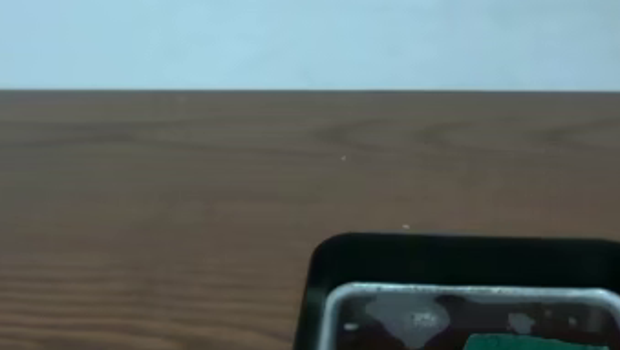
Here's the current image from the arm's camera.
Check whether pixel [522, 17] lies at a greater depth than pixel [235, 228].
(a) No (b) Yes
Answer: (b)
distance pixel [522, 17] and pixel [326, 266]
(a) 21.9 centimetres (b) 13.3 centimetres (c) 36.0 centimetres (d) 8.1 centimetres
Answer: (c)
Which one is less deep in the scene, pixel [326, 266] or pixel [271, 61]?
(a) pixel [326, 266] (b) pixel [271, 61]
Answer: (a)
